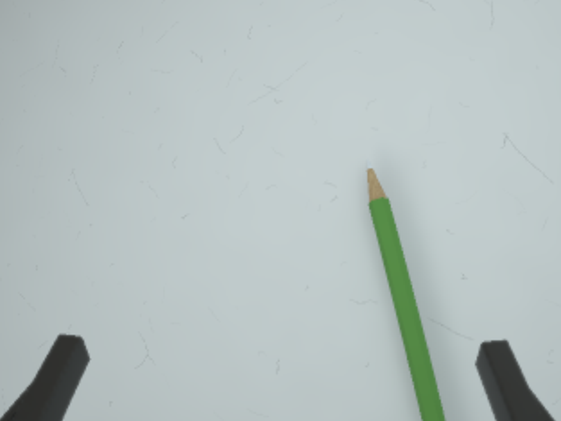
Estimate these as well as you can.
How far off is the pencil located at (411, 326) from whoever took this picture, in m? 0.175 m.
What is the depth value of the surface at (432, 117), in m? 0.199 m.
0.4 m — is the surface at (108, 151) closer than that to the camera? Yes.
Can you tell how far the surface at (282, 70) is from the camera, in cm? 23.2 cm.
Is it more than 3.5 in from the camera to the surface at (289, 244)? Yes.
